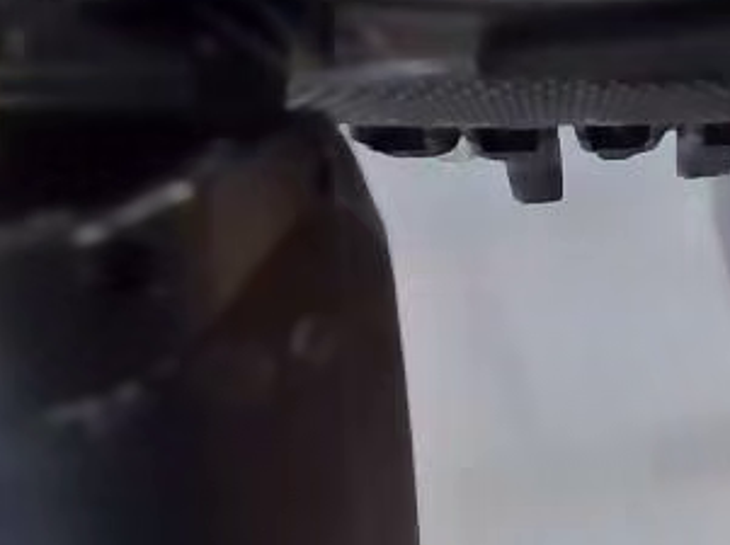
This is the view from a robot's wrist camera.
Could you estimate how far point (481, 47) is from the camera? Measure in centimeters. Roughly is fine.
~6 cm
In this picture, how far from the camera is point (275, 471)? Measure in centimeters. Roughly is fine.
~5 cm
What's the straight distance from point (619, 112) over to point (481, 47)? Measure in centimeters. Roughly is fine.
~3 cm
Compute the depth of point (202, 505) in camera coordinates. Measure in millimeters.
~46 mm
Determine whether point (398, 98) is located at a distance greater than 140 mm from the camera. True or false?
false
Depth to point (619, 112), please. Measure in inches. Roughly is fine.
~3 in
